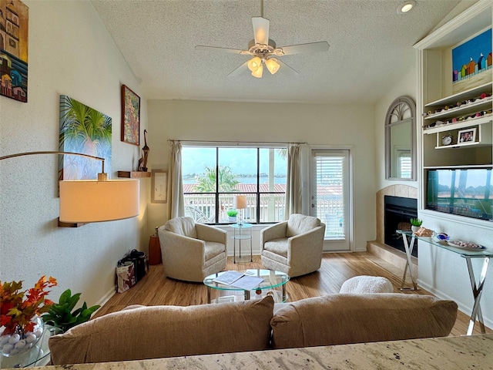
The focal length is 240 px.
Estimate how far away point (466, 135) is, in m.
2.59
